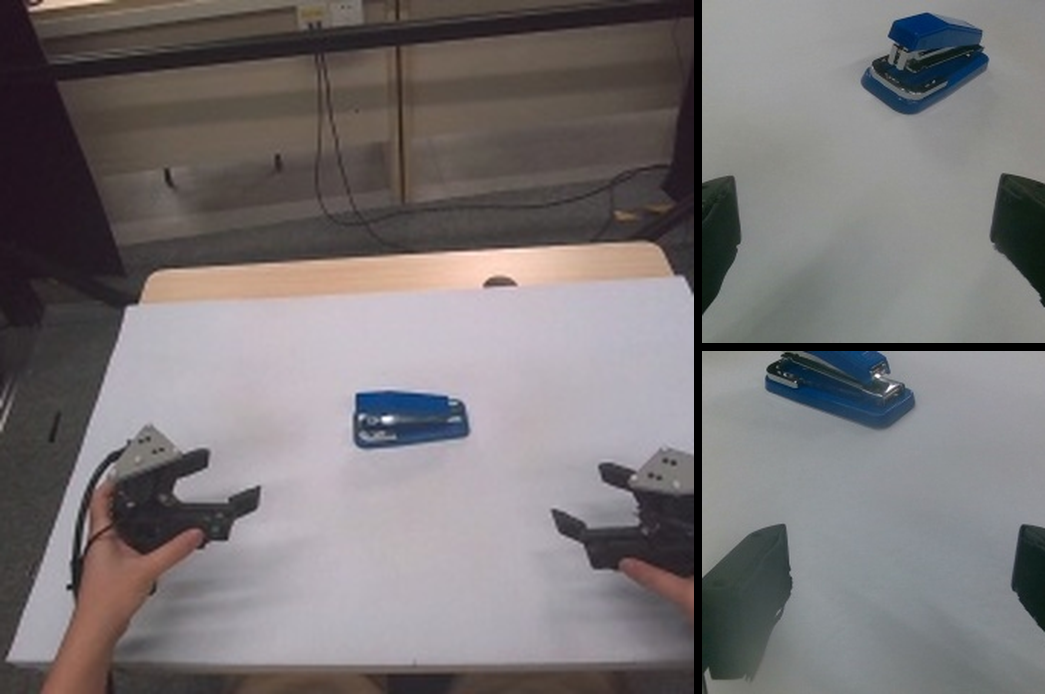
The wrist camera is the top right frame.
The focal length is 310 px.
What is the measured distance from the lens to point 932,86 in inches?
9.77

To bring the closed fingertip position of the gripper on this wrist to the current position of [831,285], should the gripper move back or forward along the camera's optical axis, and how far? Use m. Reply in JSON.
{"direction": "forward", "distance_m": 0.033}

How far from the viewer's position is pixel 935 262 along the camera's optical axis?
168 mm

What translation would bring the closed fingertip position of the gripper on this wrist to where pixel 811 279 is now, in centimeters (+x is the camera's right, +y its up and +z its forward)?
(-2.5, -4.4, 3.2)

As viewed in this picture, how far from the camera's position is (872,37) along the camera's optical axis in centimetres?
31.4

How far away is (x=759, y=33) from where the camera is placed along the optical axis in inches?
10.91

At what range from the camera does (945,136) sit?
237 mm

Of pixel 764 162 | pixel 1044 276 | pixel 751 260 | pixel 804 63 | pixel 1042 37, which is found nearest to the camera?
pixel 1044 276

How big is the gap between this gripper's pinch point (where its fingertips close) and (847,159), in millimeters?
89

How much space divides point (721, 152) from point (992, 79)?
253 millimetres

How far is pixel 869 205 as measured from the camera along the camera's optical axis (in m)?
0.18

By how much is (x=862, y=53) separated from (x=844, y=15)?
0.08m

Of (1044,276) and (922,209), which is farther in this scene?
(922,209)

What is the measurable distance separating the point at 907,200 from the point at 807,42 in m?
0.19

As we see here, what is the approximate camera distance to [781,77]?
0.790 feet

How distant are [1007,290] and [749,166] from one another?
156mm

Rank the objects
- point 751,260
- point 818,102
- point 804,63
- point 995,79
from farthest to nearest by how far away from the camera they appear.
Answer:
point 995,79 > point 804,63 > point 818,102 > point 751,260

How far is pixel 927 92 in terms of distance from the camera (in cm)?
24.3

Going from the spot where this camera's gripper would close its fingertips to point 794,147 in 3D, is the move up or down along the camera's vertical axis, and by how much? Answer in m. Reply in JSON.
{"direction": "up", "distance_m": 0.023}

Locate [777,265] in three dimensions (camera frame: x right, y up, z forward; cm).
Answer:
(-4.7, -4.6, 14.6)

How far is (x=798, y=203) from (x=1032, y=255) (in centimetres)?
12.0

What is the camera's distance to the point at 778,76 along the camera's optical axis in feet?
0.79

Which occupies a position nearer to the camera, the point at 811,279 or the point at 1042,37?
the point at 811,279

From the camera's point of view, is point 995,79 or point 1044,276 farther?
point 995,79

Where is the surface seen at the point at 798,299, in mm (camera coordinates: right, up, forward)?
(-34, -59, 139)

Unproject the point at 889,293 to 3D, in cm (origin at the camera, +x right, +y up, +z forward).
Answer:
(0.7, -5.9, 15.1)
